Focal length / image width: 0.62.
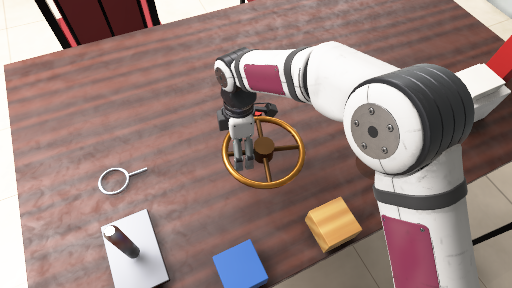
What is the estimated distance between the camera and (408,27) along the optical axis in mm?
1217

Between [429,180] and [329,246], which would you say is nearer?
[429,180]

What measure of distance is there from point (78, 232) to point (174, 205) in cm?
22.6

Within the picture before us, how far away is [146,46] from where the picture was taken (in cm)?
110.2

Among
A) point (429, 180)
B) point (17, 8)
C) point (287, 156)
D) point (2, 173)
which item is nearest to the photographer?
point (429, 180)

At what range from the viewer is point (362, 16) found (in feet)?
4.070

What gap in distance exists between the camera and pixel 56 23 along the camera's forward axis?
1145 millimetres

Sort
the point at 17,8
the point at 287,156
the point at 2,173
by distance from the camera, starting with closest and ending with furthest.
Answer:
the point at 287,156 < the point at 2,173 < the point at 17,8

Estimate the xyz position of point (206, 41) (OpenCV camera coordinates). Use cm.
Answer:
(-17.3, -35.8, 112.9)

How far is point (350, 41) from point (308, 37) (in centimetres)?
15.2

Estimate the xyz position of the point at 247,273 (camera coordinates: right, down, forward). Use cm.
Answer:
(-1.8, 26.9, 67.1)

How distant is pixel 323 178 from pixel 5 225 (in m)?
1.551

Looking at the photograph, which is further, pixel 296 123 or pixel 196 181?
pixel 296 123

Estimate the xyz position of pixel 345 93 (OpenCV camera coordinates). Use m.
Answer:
(0.097, -0.055, 0.350)

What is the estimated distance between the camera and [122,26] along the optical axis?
127.0 cm

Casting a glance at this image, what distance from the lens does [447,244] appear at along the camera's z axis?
31.5 cm

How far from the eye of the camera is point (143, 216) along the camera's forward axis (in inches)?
30.40

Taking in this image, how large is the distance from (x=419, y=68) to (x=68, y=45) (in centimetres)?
129.7

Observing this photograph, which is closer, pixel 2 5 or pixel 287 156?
pixel 287 156

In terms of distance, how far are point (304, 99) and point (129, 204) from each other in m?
0.575

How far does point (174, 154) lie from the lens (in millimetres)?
883

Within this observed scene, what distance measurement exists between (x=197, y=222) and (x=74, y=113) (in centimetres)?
50.3

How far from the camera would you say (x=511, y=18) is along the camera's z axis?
2.554 metres
